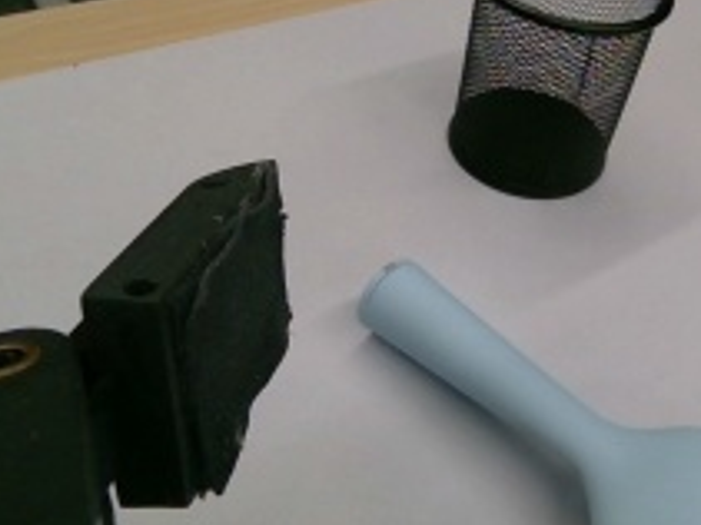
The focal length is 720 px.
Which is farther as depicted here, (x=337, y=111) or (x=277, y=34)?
(x=277, y=34)

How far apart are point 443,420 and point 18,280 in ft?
0.565

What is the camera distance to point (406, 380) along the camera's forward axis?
0.899ft

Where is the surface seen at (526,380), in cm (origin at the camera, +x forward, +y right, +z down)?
(23.9, 5.9, 4.0)

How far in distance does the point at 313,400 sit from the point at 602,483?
0.106m

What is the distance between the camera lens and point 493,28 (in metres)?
0.291

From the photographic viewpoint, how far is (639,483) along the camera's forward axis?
8.12 inches

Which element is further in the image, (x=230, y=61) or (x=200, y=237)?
(x=230, y=61)

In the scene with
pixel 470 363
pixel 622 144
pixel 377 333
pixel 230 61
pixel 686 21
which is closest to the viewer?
pixel 470 363

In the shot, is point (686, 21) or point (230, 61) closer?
point (230, 61)

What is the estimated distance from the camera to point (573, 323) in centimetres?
29.2

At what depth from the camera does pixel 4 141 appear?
1.163ft

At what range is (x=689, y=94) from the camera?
405mm

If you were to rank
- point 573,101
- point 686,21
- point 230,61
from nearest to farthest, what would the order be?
point 573,101, point 230,61, point 686,21

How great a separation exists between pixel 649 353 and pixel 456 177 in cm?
12.5

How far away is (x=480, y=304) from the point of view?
298 mm

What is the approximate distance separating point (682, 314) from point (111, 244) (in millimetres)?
242

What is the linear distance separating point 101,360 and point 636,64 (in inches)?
11.06

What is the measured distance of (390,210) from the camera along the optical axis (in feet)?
1.092

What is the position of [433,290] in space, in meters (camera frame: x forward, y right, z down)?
(0.264, 0.031, 0.010)

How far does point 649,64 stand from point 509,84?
17.5 cm

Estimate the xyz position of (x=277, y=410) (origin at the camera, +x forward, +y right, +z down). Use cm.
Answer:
(26.5, -2.4, 5.2)

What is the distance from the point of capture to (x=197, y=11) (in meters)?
0.480
